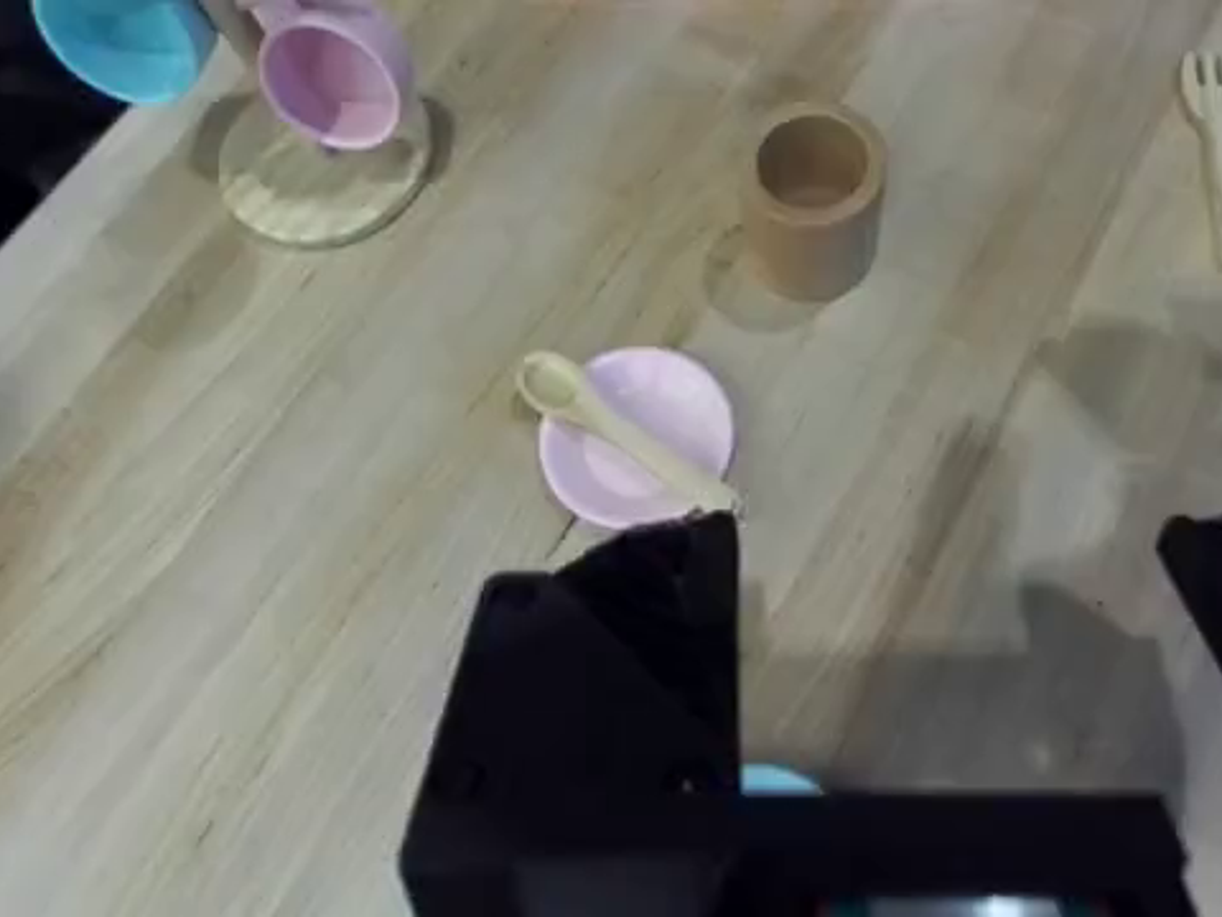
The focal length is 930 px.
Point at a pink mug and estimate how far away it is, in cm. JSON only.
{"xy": [332, 72], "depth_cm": 38.1}
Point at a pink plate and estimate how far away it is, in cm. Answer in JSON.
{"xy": [668, 403], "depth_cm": 38.5}
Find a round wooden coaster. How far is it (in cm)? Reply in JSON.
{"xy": [316, 187], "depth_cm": 42.8}
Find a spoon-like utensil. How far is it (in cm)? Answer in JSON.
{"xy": [622, 436], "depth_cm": 37.1}
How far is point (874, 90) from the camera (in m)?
0.440
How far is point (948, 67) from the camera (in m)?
0.442
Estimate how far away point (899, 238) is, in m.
0.412
